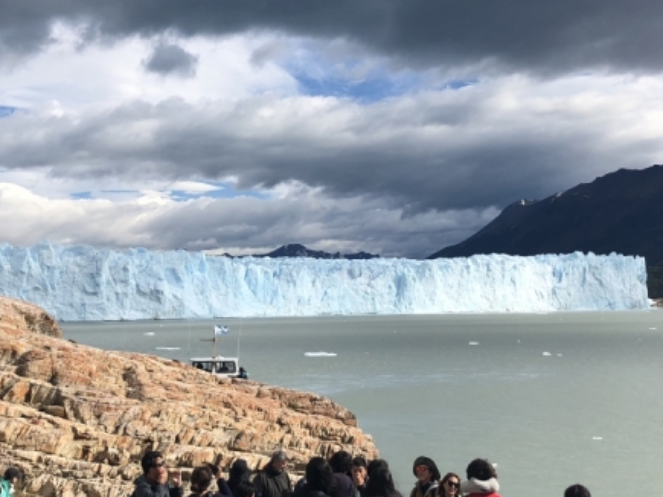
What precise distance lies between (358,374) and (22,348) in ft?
99.5

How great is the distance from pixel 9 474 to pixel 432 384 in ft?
115

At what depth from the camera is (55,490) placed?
13.2 m

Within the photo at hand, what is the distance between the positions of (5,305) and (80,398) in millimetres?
20245

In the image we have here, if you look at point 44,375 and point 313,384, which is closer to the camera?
point 44,375

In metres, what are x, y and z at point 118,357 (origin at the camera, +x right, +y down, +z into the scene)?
(-5.63, 2.89, 22.54)

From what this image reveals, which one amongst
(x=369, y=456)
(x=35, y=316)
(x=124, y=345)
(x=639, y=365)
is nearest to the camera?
(x=369, y=456)

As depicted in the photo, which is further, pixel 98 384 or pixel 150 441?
pixel 98 384

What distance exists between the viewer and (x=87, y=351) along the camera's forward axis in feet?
72.8

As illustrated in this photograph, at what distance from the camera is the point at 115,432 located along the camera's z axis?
54.5ft

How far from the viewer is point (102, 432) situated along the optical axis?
1631 centimetres

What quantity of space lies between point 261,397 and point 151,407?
18.7ft

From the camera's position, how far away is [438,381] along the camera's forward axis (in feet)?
146

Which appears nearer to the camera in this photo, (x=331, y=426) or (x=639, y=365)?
(x=331, y=426)

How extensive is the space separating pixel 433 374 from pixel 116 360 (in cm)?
2983

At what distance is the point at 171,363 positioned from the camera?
25.8m

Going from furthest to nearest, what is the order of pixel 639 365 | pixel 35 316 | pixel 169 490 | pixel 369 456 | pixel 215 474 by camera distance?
pixel 639 365 > pixel 35 316 > pixel 369 456 > pixel 215 474 > pixel 169 490

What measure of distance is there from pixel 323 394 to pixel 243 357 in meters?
26.7

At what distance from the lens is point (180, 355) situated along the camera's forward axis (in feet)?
199

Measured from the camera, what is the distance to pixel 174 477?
45.1 ft

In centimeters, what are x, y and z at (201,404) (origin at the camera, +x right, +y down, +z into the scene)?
(-298, 362, 1965)

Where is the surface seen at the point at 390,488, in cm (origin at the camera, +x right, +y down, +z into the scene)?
(43, 173, 608)

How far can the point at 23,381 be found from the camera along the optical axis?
1807 cm
